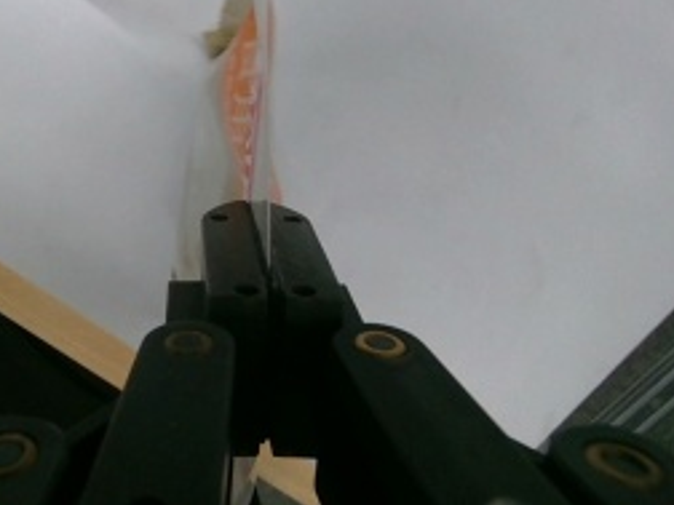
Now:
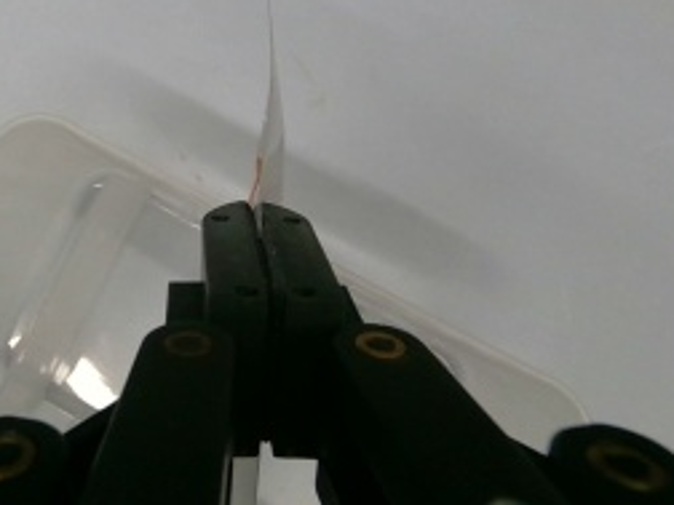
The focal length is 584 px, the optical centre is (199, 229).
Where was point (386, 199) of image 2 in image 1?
out of view
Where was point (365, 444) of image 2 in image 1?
on the gripper
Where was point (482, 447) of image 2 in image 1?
on the gripper
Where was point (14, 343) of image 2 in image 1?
out of view
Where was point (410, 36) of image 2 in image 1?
out of view
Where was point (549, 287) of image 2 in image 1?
out of view
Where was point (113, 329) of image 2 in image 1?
out of view
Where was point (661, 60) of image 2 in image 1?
out of view
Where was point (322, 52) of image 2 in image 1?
out of view
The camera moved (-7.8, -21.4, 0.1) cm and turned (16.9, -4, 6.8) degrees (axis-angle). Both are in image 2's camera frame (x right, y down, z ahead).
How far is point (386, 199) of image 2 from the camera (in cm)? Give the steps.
Same point in image 1: out of view, so can't triangulate
Depth ≈ 28.9 cm
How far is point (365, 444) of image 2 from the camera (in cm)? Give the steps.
Same point in image 1: it moves with the camera, so can't triangulate
Depth ≈ 6.2 cm
